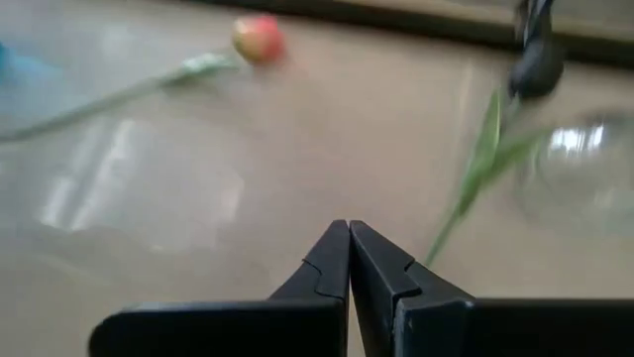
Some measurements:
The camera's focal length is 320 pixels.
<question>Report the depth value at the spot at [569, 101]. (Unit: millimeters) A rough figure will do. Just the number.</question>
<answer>258</answer>
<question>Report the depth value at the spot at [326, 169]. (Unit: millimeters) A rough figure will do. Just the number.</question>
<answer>273</answer>
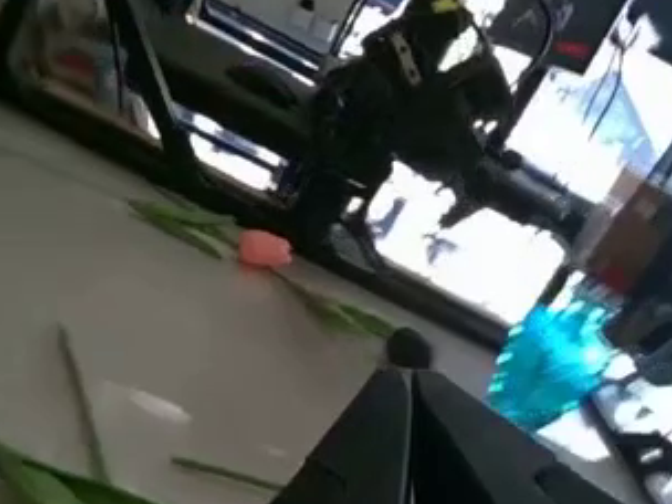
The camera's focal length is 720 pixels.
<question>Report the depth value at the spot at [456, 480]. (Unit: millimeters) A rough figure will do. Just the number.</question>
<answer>75</answer>
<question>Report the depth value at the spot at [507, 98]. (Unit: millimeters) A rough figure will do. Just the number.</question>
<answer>621</answer>
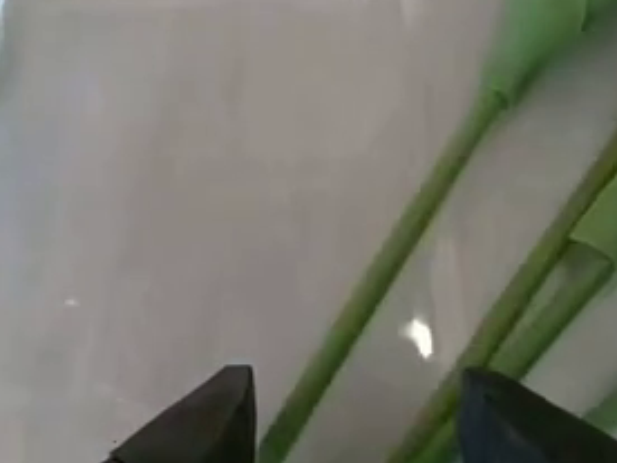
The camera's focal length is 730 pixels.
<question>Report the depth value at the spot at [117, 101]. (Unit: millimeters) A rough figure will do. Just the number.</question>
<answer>139</answer>
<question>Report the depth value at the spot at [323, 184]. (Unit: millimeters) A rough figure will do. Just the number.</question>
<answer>131</answer>
